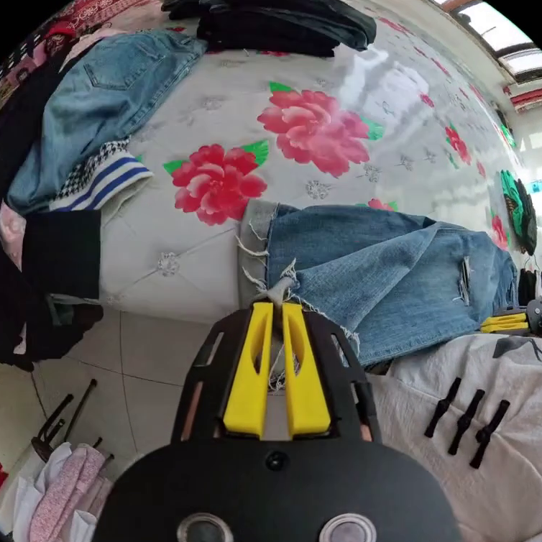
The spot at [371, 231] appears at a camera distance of 11 inches.
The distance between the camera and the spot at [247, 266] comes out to 10 inches.
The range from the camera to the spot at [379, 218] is 11 inches.
